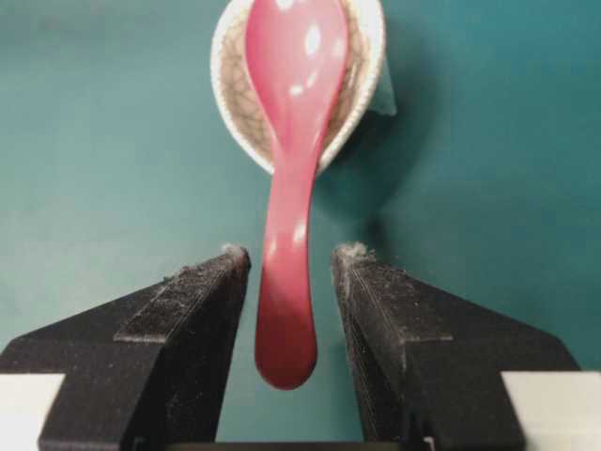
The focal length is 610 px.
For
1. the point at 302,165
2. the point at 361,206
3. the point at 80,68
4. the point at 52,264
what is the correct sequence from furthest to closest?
the point at 80,68 > the point at 52,264 > the point at 361,206 > the point at 302,165

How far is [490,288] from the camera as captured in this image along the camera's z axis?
18.8cm

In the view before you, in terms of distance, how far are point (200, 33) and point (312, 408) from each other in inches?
6.84

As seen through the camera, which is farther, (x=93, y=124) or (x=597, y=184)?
(x=93, y=124)

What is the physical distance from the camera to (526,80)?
8.48 inches

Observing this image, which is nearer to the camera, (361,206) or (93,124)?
(361,206)

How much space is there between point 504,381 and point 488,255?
11.5cm

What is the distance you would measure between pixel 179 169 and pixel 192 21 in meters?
0.08

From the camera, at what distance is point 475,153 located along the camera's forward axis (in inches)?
8.23

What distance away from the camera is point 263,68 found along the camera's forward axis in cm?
21.3

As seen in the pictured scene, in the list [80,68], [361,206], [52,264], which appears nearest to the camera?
[361,206]

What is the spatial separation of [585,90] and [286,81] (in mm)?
102

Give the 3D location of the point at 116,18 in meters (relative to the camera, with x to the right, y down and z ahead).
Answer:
(-0.087, -0.104, 0.295)

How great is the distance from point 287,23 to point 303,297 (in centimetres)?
10.9

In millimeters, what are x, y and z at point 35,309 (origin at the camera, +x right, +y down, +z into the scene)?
(-100, 29, 234)

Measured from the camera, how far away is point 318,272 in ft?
0.68

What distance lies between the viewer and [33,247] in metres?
0.25

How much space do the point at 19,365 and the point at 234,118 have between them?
14.0 cm

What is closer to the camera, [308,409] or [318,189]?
[308,409]

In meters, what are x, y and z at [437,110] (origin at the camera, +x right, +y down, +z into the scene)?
(0.051, -0.045, 0.220)

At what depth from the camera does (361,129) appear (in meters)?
0.23

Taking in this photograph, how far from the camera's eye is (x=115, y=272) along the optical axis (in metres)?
0.23

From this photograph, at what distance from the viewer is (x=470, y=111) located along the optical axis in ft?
0.71
